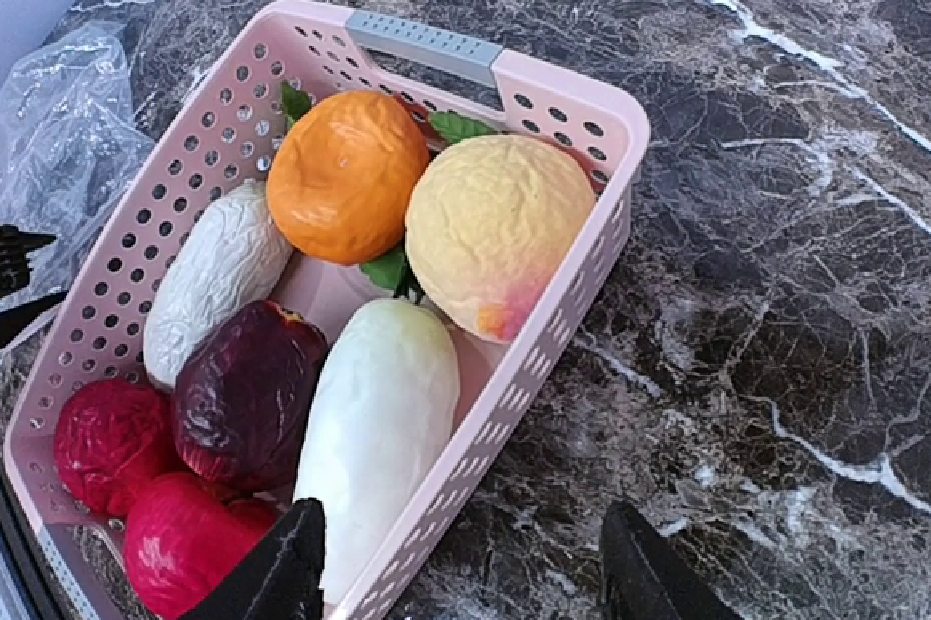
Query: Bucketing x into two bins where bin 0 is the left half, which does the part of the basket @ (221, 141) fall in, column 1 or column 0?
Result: Column 0
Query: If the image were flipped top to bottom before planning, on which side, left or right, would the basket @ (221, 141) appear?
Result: Left
